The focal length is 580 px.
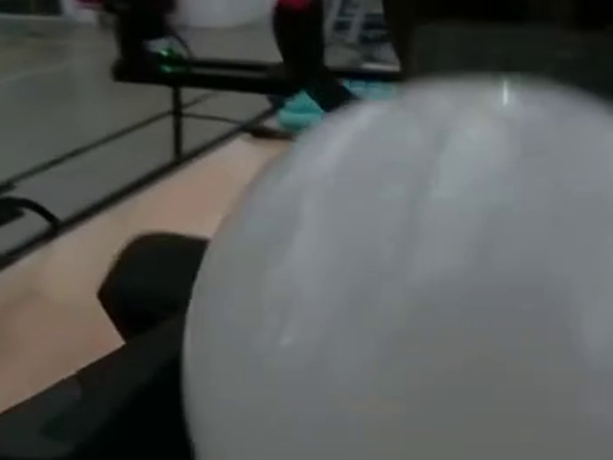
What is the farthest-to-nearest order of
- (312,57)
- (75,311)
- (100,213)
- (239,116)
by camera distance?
1. (239,116)
2. (100,213)
3. (75,311)
4. (312,57)

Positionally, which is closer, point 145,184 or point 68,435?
point 68,435

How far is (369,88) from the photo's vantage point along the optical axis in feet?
1.923

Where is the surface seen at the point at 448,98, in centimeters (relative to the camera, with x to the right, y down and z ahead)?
(1.5, -1.4, 5.9)

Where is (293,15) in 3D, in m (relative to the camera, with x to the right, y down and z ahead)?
(-0.005, -0.079, 0.211)

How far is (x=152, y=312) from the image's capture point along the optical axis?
14.7 centimetres

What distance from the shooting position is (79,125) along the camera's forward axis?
3.047m

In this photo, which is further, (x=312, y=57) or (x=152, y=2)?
(x=152, y=2)

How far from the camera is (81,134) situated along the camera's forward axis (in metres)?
2.909

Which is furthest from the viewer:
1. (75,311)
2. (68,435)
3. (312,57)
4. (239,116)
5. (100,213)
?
(239,116)

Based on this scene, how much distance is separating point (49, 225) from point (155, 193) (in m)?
0.077

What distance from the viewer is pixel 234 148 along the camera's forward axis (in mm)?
511

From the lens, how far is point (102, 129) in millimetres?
2983

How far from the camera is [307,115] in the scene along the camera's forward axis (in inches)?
20.66

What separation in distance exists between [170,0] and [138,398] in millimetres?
766

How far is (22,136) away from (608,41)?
320.7 centimetres

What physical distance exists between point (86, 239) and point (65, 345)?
109 mm

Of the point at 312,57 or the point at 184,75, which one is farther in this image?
the point at 184,75

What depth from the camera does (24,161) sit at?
8.666 ft

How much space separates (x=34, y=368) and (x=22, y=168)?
2.566 meters

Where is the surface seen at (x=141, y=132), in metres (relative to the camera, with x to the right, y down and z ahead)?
(-0.849, -0.503, 3.026)

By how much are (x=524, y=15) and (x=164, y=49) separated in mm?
665

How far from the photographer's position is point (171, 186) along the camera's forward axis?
443 millimetres
